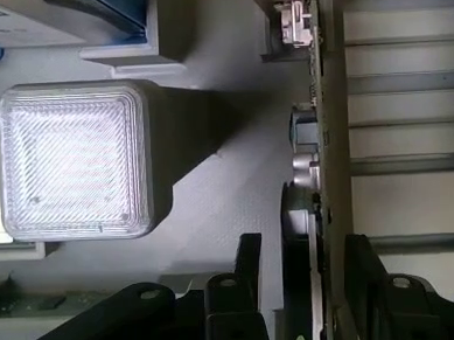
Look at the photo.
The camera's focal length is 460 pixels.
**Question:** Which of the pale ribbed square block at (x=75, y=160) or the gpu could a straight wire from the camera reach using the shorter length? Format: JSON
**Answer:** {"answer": "the pale ribbed square block"}

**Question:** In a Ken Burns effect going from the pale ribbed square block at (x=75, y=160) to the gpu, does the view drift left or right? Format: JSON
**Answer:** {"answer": "right"}

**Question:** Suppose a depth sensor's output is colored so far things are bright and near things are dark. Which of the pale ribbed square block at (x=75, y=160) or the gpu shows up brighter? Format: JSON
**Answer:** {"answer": "the gpu"}

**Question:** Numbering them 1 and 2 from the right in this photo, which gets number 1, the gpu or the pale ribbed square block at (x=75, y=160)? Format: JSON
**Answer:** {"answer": "the gpu"}

